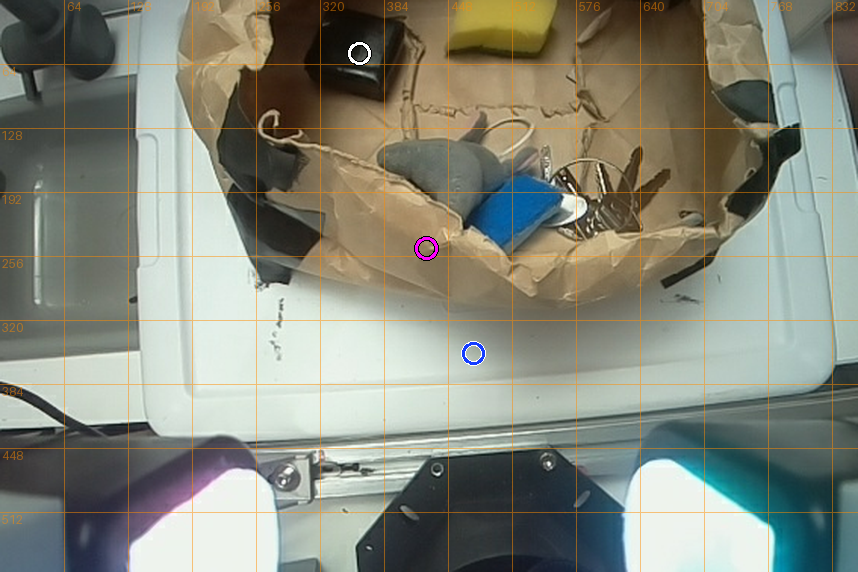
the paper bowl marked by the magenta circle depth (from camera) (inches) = 7
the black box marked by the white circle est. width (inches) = 2
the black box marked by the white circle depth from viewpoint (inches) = 11
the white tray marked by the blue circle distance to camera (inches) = 11
